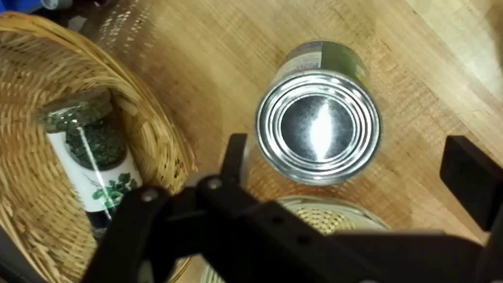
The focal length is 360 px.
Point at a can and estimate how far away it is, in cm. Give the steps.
Location: (317, 127)
Opposite edges: (255, 133), (371, 98)
Span in pixels = √((371 - 255)² + (133 - 98)²) = 121 px
True span ≈ 6.2 cm
Distance from the camera = focal length · true span / span in pixels = 360 · 6.2 / 121 = 18.4 cm
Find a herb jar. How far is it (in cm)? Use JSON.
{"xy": [97, 157], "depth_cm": 24.9}
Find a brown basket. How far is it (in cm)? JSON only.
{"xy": [18, 78], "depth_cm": 25.2}
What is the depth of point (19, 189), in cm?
28.4
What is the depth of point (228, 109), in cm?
27.5
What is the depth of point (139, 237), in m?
0.089
